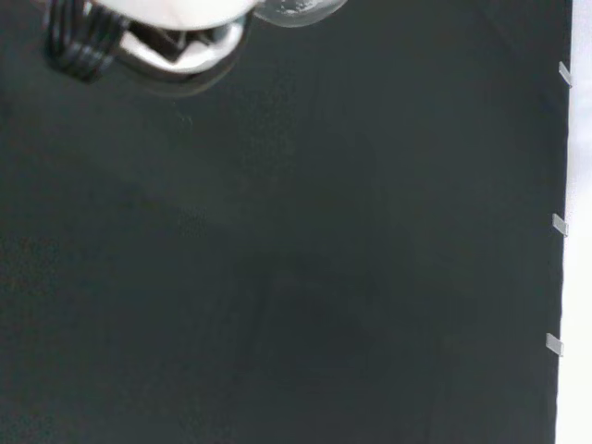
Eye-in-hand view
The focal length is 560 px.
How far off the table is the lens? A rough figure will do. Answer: It's 0.31 m up.
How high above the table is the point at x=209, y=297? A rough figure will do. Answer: It's 0.00 m up.
